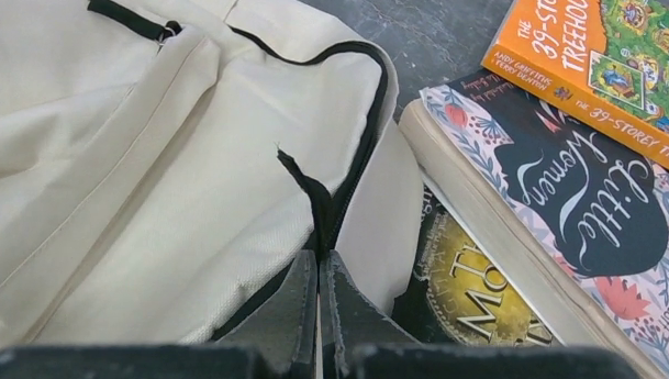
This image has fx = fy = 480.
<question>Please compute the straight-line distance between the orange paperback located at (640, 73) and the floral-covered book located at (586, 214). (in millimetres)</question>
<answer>120 mm</answer>
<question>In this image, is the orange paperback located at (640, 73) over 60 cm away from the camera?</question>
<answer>no</answer>
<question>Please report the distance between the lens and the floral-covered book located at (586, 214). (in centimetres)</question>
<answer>Roughly 27.1 cm from the viewpoint.</answer>
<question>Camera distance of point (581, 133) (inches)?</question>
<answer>Estimated at 12.3 in.</answer>
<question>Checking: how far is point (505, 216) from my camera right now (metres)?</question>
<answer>0.263 m.</answer>
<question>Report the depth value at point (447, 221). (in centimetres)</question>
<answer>It's about 30.4 cm away.</answer>
